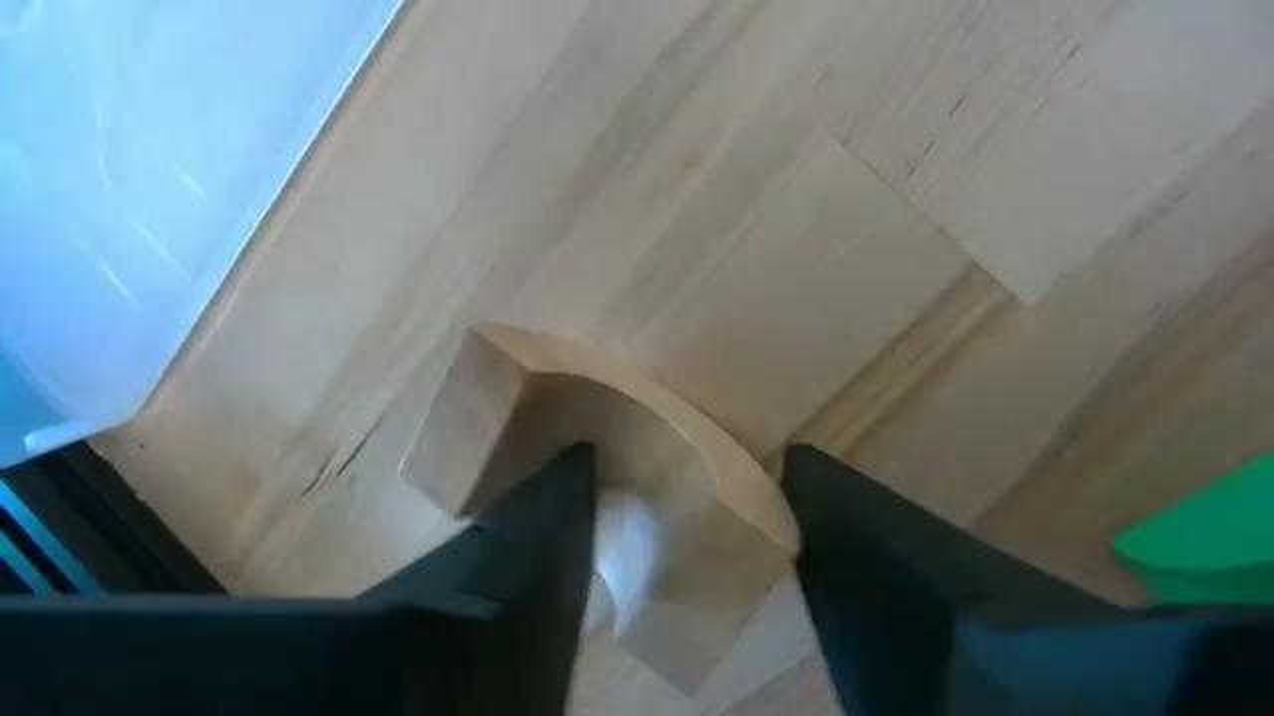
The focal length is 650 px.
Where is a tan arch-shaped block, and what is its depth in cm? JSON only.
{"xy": [538, 394], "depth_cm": 9.5}
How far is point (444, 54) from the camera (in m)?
0.122
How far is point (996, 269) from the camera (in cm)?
10.3
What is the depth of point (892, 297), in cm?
10.8
